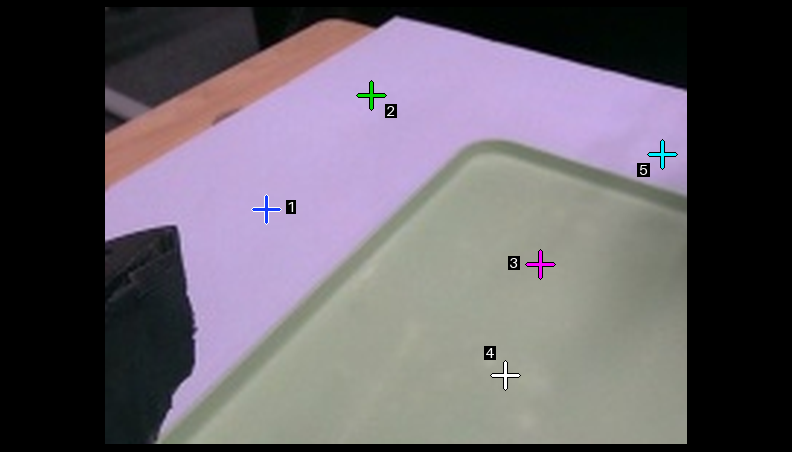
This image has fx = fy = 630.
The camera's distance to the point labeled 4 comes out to 34.4 cm.
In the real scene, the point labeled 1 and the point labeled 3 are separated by 19.9 cm, point to point.
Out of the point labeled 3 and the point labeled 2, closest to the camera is the point labeled 3.
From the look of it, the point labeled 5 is 51.8 cm from the camera.
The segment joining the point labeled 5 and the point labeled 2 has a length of 26.7 cm.
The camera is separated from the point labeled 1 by 46.4 cm.
